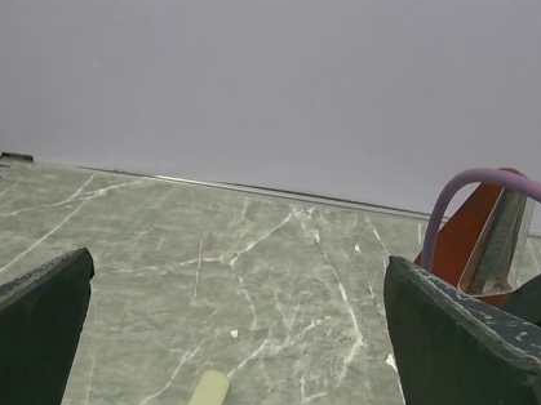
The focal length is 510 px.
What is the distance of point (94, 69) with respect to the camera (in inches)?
26.84

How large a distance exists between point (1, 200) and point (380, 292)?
50.3 cm

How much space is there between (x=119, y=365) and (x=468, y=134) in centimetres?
59.1

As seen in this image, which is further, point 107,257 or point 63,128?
point 63,128

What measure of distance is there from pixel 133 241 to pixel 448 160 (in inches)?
19.39

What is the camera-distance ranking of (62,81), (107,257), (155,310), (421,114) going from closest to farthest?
(155,310) → (107,257) → (62,81) → (421,114)

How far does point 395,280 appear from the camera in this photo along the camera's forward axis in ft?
0.45

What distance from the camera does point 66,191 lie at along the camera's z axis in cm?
68.5

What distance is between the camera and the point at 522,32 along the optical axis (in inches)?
27.08

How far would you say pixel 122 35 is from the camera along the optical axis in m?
0.66

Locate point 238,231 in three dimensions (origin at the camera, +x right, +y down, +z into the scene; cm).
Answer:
(-4.5, 4.0, 69.5)

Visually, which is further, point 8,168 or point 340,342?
point 8,168

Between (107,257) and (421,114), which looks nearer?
(107,257)

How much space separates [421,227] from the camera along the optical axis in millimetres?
808

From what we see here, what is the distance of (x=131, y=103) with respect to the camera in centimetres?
71.3

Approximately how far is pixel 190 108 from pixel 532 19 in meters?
0.48

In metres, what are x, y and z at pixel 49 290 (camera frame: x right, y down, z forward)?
(-0.053, 0.021, 0.118)

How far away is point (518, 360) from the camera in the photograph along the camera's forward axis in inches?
2.97

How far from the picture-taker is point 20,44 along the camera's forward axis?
655 millimetres

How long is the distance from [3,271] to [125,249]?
0.452 feet

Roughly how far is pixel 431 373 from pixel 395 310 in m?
0.03

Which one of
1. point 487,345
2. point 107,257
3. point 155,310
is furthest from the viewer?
point 107,257

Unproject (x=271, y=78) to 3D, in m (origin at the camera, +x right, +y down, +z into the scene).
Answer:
(0.001, -0.174, 0.706)
